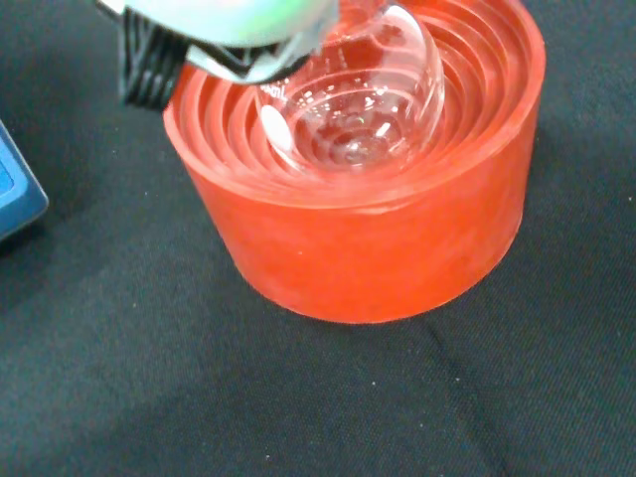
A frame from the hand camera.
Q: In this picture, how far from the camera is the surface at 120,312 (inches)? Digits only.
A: 7.1
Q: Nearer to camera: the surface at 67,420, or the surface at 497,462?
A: surface at 497,462
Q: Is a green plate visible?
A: nope
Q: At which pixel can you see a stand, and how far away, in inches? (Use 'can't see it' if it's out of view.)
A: 378,239, 5.3 inches
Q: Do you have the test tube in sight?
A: nope
